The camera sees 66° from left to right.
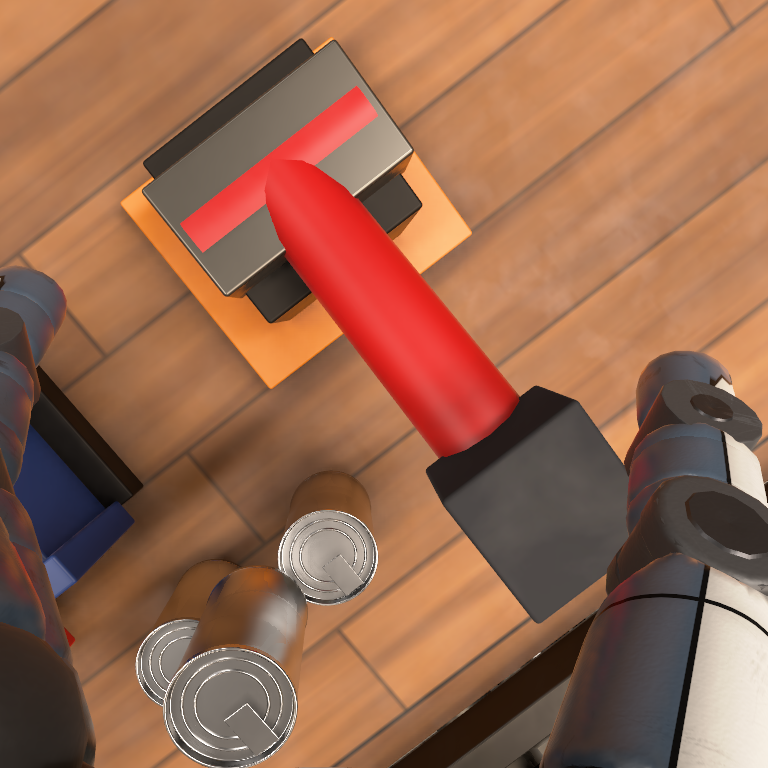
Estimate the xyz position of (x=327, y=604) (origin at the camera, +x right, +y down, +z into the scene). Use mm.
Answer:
(-35, 136, 366)

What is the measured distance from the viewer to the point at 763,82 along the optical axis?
0.436m

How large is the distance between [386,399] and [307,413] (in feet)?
0.196

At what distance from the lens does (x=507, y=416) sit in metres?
0.237

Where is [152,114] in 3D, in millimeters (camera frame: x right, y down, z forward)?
(-159, -185, 409)

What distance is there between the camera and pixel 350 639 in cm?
46.6

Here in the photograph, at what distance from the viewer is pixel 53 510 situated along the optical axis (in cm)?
36.3

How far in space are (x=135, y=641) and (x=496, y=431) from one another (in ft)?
1.207

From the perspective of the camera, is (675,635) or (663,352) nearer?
(675,635)

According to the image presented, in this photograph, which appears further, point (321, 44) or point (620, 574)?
point (321, 44)

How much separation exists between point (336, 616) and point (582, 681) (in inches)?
16.52

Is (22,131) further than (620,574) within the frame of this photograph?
Yes

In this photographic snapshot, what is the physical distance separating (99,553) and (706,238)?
1.552 ft

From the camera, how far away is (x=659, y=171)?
439mm

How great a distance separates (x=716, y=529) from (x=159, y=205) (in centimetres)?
25.2

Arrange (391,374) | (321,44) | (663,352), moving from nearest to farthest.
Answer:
(391,374), (321,44), (663,352)

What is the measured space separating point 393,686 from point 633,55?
1.671ft

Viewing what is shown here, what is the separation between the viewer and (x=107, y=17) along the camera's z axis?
0.400 meters

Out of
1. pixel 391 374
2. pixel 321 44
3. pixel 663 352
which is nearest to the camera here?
pixel 391 374

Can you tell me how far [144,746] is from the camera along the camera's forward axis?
46.4 centimetres

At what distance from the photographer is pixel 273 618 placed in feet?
1.010

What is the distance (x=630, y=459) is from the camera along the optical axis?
12.7cm

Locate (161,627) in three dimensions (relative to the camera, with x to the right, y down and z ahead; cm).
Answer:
(-13.5, 14.8, 36.1)
